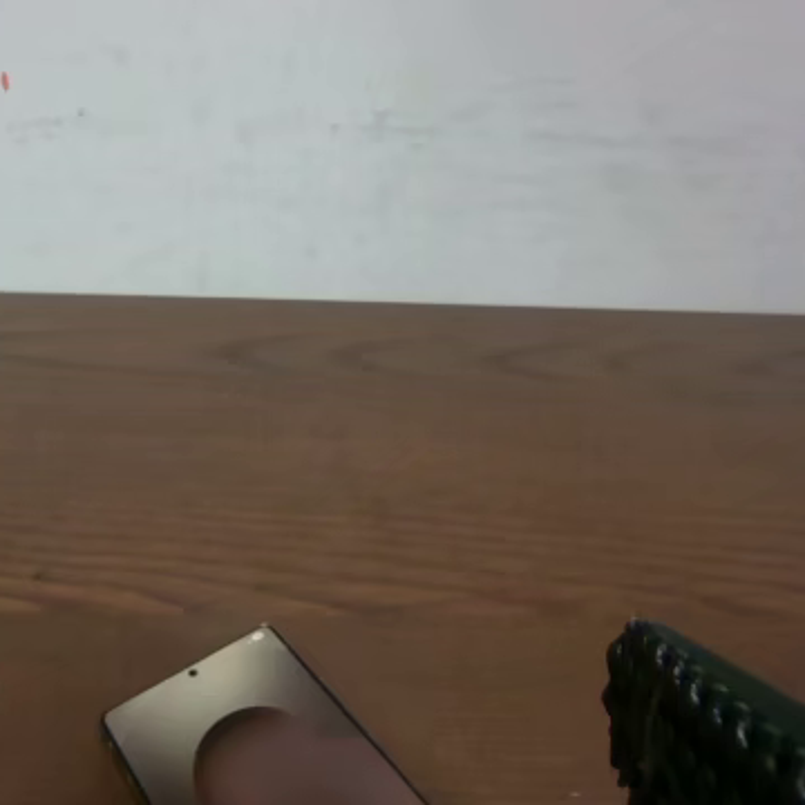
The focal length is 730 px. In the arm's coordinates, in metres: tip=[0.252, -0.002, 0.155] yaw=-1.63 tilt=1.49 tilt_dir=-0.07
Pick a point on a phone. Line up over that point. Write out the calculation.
Phone: pixel (238, 736)
Spot straight below the gripper: below the image
Gap right in the image ≈ -0.013 m
Gap up in the image ≈ 0.100 m
Image right, in the arm's axes = (cos(yaw), sin(yaw)) = (cos(-1.63), sin(-1.63)) = (-0.059, -0.998)
Image up, in the arm's axes = (-sin(yaw), cos(yaw)) = (0.998, -0.059)
Move = gap right * image right + gap up * image up = -0.013 * (-0.059, -0.998) + 0.100 * (0.998, -0.059) = (0.101, 0.007) m
Goal = tip + move = (0.252, -0.002) + (0.101, 0.007) = (0.353, 0.005) m
Length of the move = sqrt(0.101^2 + 0.007^2) = 0.101 m
Already lined up (within 0.02 m)? 0.101 >= 0.02, so no
